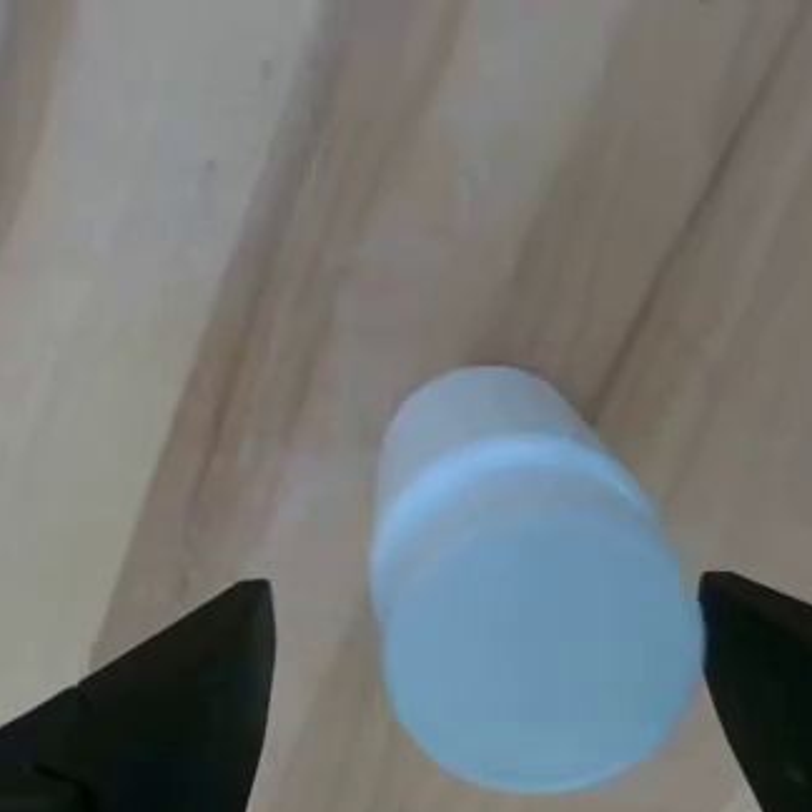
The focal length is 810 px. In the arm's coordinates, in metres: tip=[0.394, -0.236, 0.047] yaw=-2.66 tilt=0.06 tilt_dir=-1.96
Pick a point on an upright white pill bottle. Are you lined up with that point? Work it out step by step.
Upright white pill bottle: pixel (530, 590)
Where the gripper would land: (480, 600)
Offset right in the picture ≈ 0.002 m
Offset up in the picture ≈ 0.011 m
Picture right, in the arm's axes = (cos(yaw), sin(yaw)) = (cos(-2.66), sin(-2.66)) = (-0.886, -0.463)
Picture up, in the arm's axes = (-sin(yaw), cos(yaw)) = (0.463, -0.886)
Move = offset right * picture right + offset up * picture up = 0.002 * (-0.886, -0.463) + 0.011 * (0.463, -0.886) = (0.003, -0.011) m
Target = tip + move = (0.394, -0.236) + (0.003, -0.011) = (0.397, -0.247) m
Distance to move = sqrt(0.003^2 + (-0.011)^2) = 0.011 m
Lined up (within 0.02 m)? 0.011 < 0.02, so yes
